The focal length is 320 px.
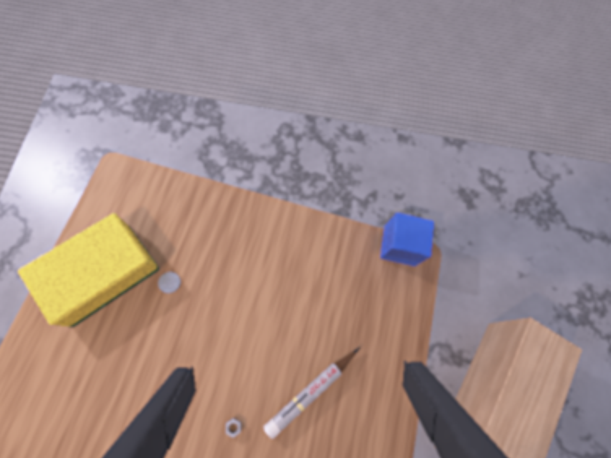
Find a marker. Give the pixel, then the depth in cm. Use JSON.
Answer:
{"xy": [307, 395], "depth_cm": 27.2}

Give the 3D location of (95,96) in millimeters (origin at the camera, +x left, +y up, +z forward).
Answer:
(244, 150, 383)

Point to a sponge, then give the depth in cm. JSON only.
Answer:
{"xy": [88, 272], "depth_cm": 27.5}

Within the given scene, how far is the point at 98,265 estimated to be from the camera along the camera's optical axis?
10.94 inches

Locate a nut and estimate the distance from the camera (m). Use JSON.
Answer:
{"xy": [229, 431], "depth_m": 0.262}

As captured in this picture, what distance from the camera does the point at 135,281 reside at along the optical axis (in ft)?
0.976

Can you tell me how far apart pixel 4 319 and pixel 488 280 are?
48.0cm

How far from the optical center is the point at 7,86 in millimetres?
1114

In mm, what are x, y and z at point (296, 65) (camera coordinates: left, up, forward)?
(34, 605, 1273)

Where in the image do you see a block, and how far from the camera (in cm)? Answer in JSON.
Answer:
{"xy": [520, 388], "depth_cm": 24.9}

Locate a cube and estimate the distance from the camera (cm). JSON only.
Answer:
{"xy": [407, 239], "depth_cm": 31.0}

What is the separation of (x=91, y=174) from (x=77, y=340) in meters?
0.173

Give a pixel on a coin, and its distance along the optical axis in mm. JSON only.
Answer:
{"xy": [169, 283], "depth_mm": 307}

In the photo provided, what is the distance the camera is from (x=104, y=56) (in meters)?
1.202

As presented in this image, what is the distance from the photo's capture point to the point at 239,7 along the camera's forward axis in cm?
135.6

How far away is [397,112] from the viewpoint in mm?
1237

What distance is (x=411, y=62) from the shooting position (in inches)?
52.66

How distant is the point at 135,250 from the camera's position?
286 mm
